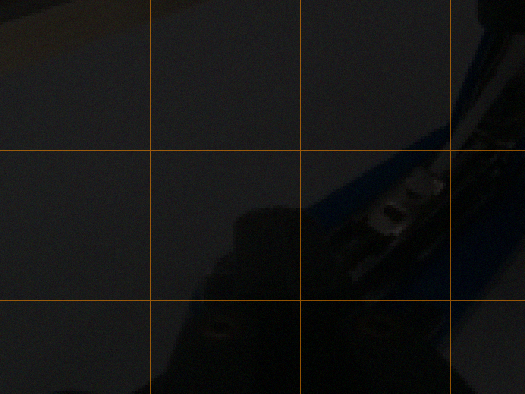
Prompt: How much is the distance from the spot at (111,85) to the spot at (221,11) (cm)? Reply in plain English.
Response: The estimated distance from the spot at (221,11) to the spot at (111,85) is 9.3 centimetres.

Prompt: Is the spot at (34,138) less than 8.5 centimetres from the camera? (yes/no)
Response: No

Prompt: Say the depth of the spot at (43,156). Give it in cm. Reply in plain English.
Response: From the lens, the spot at (43,156) is about 18.4 centimetres away.

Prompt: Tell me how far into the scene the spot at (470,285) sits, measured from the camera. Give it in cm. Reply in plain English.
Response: The spot at (470,285) sits 14.2 centimetres from the camera.

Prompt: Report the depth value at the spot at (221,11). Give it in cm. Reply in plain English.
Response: The camera's distance to the spot at (221,11) comes out to 28.2 centimetres.

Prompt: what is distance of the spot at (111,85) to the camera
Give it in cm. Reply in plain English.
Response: The range from the camera to the spot at (111,85) is 22.2 centimetres.

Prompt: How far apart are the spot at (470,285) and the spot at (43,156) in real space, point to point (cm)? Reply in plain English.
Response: The distance separating the spot at (470,285) and the spot at (43,156) is roughly 15.7 centimetres.

